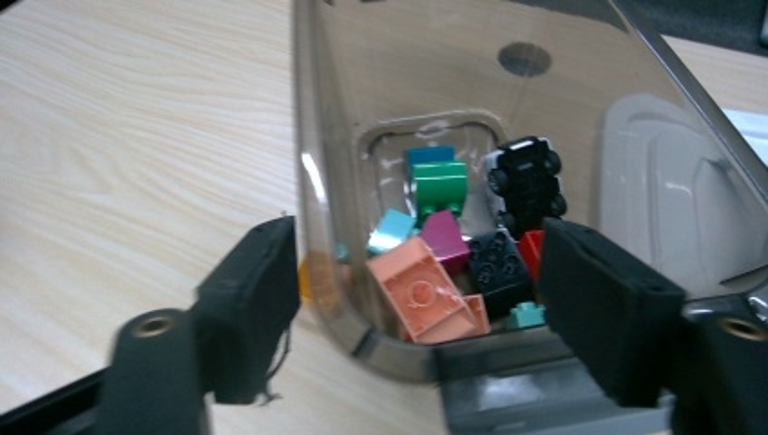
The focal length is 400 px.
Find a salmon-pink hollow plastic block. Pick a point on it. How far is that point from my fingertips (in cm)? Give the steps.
Where the fingertips would meet: pixel (414, 240), depth: about 11.2 cm
Salmon-pink hollow plastic block: pixel (424, 298), depth: about 20.7 cm
Ahead = object depth - fingertip depth = 20.7 - 11.2 = 9.5 cm
Right of the fingertips: about 1.3 cm
Down from the fingertips: about 3.6 cm
Straight-line distance = sqrt(ahead^2 + right^2 + down^2) = sqrt(9.5^2 + 1.3^2 + 3.6^2) = 10.2 cm
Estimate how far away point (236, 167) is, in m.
0.313
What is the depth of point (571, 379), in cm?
11.7
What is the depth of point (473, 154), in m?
0.307
